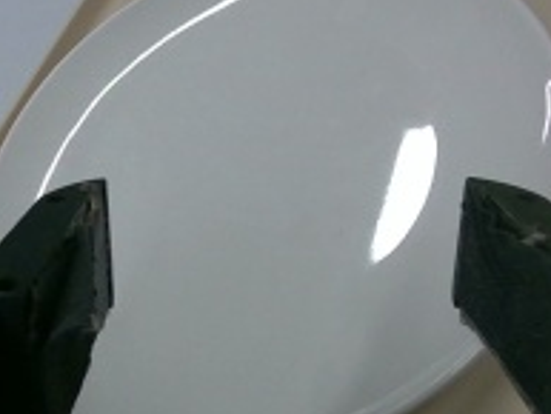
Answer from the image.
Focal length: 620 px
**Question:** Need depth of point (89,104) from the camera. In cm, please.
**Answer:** 26.3

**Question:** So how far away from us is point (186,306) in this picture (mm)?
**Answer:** 197

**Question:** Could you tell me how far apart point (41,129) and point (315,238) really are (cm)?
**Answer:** 13.3

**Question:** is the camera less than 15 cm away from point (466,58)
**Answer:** no

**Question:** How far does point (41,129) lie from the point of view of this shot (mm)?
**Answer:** 256

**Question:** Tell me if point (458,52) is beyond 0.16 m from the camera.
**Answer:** yes

